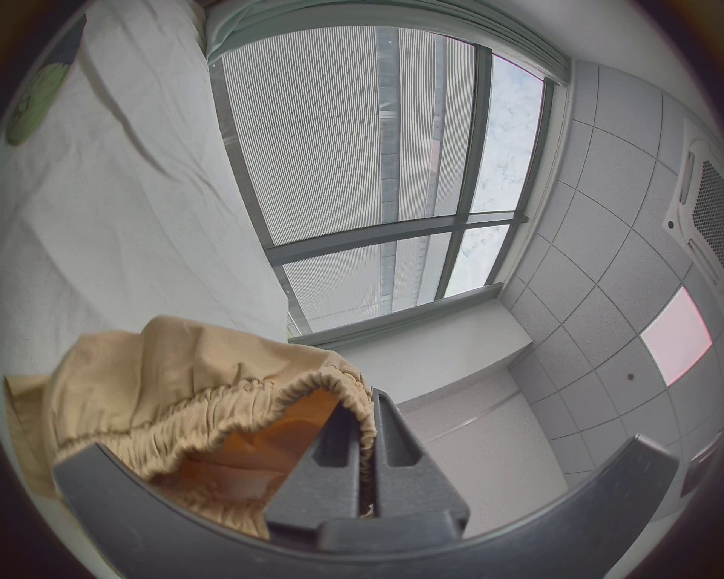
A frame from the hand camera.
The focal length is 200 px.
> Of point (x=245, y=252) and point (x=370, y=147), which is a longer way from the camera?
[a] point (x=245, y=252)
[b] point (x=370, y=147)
b
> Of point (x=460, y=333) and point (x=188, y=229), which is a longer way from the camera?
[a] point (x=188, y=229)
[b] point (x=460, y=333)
b
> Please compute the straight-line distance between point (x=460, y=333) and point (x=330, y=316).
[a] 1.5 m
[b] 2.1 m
a
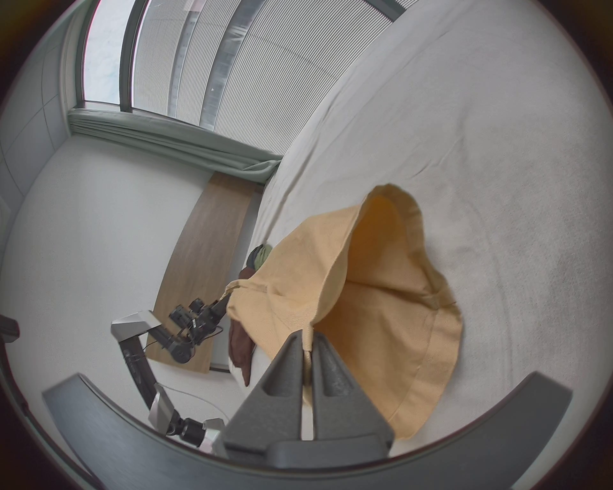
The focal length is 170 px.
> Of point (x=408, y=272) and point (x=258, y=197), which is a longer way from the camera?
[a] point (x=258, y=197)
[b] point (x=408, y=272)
a
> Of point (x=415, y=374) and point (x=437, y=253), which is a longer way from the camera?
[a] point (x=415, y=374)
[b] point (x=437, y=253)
b
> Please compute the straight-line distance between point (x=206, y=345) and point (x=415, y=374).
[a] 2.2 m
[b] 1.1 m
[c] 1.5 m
b
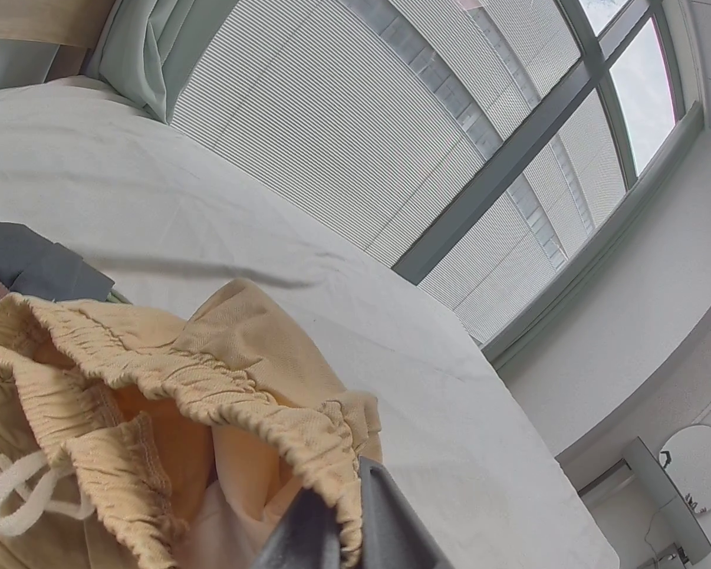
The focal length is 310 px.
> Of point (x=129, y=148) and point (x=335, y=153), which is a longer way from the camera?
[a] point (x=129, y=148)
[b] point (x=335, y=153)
b
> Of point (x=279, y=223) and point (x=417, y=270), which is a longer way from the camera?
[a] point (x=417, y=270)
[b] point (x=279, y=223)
a
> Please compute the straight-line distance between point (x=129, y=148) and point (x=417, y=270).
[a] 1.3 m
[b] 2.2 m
a
